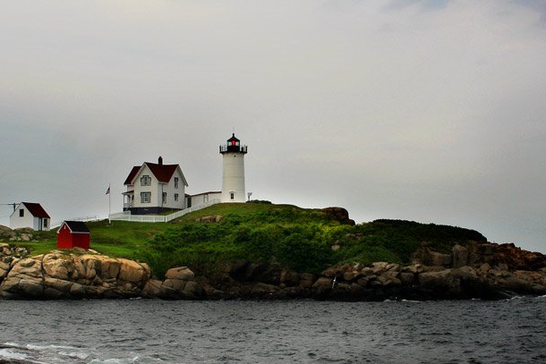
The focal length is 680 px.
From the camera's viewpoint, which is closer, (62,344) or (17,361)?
(17,361)

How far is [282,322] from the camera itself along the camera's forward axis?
173ft

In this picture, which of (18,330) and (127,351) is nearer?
(127,351)

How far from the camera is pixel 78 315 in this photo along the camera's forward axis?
5600cm

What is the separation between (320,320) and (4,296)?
38270 mm

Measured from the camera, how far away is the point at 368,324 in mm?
51201

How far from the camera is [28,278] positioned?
73.8 metres

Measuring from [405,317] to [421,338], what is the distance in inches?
554

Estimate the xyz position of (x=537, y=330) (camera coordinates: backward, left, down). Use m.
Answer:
(-46.10, -18.08, 10.18)

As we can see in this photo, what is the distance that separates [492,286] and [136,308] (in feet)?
137

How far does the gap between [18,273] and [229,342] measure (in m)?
43.1

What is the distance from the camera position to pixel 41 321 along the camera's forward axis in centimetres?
5096

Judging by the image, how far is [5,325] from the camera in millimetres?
48211

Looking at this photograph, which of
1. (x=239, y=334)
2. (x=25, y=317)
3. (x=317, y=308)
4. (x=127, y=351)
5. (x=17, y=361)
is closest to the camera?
(x=17, y=361)

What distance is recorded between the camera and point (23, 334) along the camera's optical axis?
42165mm

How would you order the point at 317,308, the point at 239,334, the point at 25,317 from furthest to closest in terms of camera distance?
the point at 317,308, the point at 25,317, the point at 239,334

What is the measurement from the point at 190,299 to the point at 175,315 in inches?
787

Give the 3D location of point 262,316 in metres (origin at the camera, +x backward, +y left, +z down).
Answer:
(-58.19, 0.90, 11.63)

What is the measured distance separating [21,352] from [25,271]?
1735 inches

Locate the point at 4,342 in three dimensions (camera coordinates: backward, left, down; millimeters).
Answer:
(-37570, 15024, 9040)

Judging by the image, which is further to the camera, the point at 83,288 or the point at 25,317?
the point at 83,288

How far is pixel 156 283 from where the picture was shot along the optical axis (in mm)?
78852

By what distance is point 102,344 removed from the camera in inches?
1486
